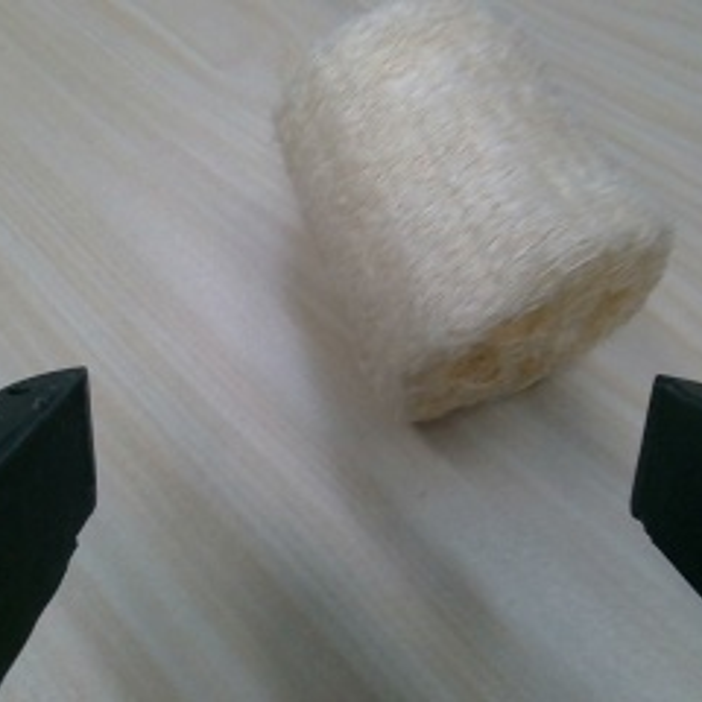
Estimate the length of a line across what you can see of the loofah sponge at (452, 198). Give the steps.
Actual span ≈ 5.2 cm
Endpoints: (337, 290), (559, 114)
Apparent span = √((559 − 337)² + (290 − 114)²) = 283 px
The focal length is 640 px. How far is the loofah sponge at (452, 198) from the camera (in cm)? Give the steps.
Depth = focal length × actual span ÷ apparent span = 640 × 5.2 ÷ 283 = 11.8 cm
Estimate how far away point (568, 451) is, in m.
0.15
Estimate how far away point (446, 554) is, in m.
0.14
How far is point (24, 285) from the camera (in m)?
0.17
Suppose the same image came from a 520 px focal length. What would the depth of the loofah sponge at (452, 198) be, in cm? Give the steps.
Depth = focal length × actual span ÷ apparent span = 520 × 5.2 ÷ 283 = 9.6 cm
